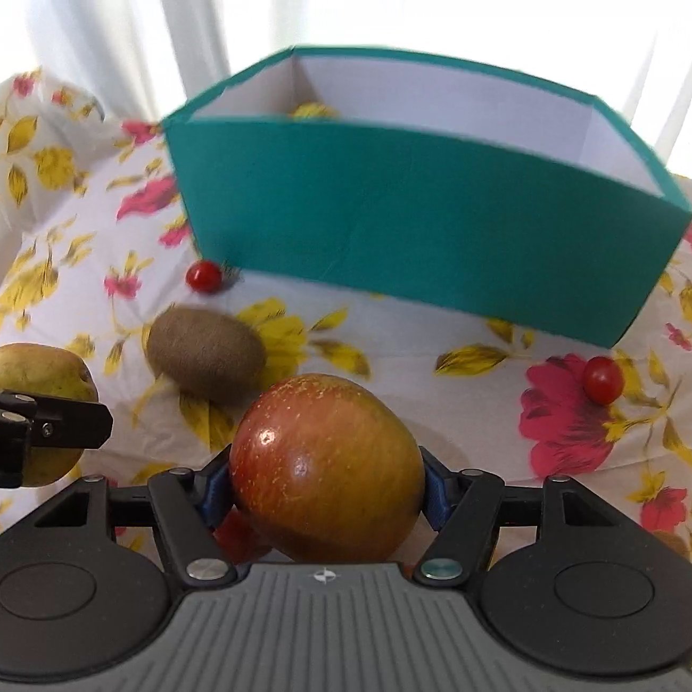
Question: I need the width of the red apple at (x=326, y=471). Give it in mm. No need to be exact.
Answer: Around 56mm

Question: How far off is the small round red fruit at (x=601, y=376) from the teal box at (x=477, y=188), in mm? No need to be exact.
Answer: Around 121mm

Question: Which one's nearer, the red apple at (x=326, y=471) or the teal box at (x=477, y=188)?
Answer: The red apple

Question: Which sits in front relative to the camera, the small round red fruit at (x=601, y=376) or the floral cloth at (x=39, y=220)?
Answer: The small round red fruit

